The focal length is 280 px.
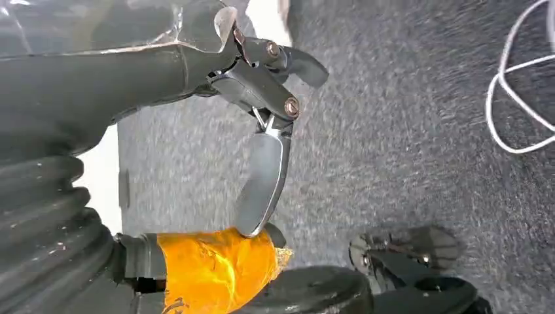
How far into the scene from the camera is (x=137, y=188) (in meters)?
1.247

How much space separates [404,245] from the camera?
0.649m

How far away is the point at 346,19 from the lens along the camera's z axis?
76.9cm

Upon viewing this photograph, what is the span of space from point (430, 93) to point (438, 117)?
6.0 centimetres

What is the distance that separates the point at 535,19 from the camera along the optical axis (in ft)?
1.856

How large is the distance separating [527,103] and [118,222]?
5.020ft

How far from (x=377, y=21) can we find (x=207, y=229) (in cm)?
85.0

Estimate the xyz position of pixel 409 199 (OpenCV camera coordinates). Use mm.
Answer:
(300, 98, 659)

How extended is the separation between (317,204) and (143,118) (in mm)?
914

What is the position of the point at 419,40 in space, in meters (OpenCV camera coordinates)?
(0.330, -0.286, 0.671)

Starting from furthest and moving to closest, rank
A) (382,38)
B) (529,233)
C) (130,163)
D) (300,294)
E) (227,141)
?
(130,163) → (227,141) → (382,38) → (529,233) → (300,294)

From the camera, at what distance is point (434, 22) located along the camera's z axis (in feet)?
2.157

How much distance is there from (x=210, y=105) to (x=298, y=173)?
0.448m

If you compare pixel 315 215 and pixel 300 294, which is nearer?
pixel 300 294

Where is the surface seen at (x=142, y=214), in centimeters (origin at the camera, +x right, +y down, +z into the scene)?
(-61.0, 24.6, 121.6)

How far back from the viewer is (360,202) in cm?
71.9

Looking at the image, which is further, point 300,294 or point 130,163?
point 130,163

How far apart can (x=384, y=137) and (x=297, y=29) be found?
427mm

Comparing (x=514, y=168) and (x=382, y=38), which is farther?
(x=382, y=38)

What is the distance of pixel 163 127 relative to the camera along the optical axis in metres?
1.174

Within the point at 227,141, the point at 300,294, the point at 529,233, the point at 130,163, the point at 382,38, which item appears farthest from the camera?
the point at 130,163

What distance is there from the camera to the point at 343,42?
769 millimetres

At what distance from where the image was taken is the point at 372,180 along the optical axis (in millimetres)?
707
